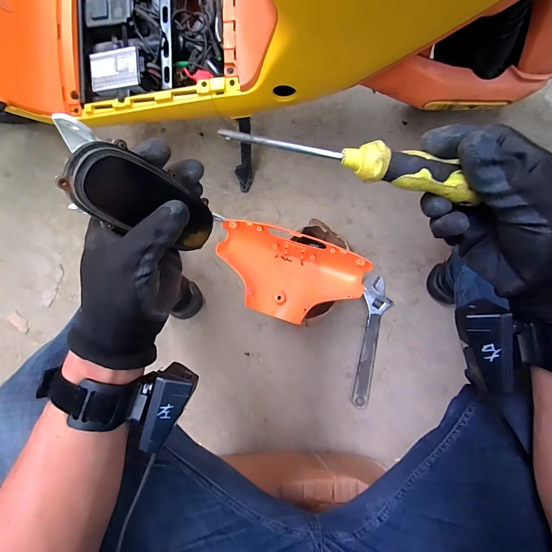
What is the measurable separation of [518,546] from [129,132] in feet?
3.499

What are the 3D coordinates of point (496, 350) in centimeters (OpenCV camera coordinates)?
(16.7, 5.6, 22.5)

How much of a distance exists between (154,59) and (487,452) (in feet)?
2.591

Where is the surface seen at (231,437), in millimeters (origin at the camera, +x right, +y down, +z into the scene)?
(-107, 385, 710)

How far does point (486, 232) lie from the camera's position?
0.229m

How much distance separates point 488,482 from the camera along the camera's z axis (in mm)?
280

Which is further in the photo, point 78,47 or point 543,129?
point 543,129

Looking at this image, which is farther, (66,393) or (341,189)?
(341,189)

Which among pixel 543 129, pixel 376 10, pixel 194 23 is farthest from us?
pixel 543 129

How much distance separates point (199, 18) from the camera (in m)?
0.552

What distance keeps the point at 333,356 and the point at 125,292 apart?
588 millimetres

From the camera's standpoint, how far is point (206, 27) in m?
0.528

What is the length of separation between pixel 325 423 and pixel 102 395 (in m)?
0.591

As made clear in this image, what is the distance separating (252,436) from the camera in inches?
27.85

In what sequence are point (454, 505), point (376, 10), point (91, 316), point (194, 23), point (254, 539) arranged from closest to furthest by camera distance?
1. point (91, 316)
2. point (454, 505)
3. point (254, 539)
4. point (194, 23)
5. point (376, 10)

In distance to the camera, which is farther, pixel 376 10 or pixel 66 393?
pixel 376 10

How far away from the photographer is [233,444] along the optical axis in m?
0.707

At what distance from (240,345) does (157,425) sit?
1.550ft

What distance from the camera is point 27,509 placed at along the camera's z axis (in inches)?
8.35

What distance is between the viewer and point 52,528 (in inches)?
8.52

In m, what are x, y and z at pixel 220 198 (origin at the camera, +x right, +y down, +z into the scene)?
(-0.146, -0.202, 0.779)

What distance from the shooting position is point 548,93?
73.1 cm

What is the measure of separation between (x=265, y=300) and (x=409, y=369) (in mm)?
392
